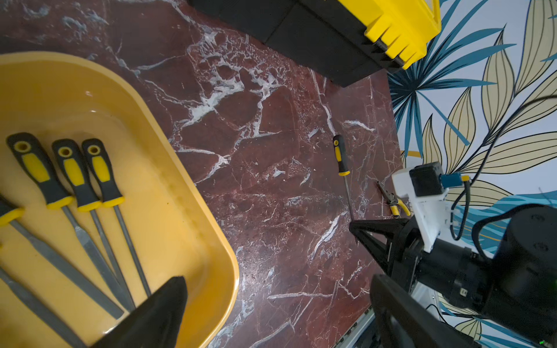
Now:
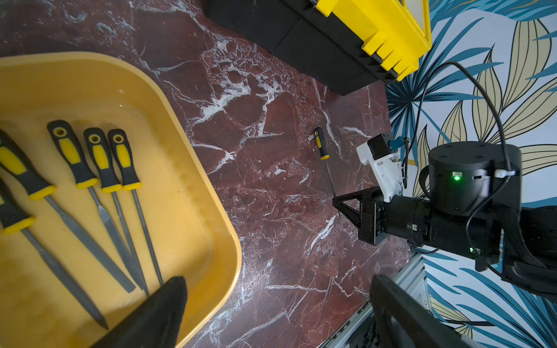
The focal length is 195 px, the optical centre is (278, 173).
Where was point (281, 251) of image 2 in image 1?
[283, 258]
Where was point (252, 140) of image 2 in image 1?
[247, 141]
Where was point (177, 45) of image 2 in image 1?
[159, 39]
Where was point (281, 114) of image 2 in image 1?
[278, 111]
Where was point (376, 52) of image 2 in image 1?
[380, 38]
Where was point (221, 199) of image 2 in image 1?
[216, 207]
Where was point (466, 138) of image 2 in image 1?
[474, 127]
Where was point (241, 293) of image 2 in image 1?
[242, 306]
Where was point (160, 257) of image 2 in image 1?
[150, 276]
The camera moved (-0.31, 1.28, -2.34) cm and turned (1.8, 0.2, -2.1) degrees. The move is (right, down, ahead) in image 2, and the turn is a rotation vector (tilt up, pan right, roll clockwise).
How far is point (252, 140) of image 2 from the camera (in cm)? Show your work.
Same point in image 1: (247, 141)
Lens distortion: small
Corrected for the turn = (247, 141) rotated by (-1.8, -0.2, 2.1) degrees = (248, 146)
Shift in y = 146 - 140 = 6 px, too small to triangulate
Depth by eye: about 31.7 cm
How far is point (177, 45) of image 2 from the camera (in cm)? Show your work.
Same point in image 1: (159, 39)
Lens distortion: small, but non-square pixels can throw off triangulation
Depth by eye: about 26.4 cm
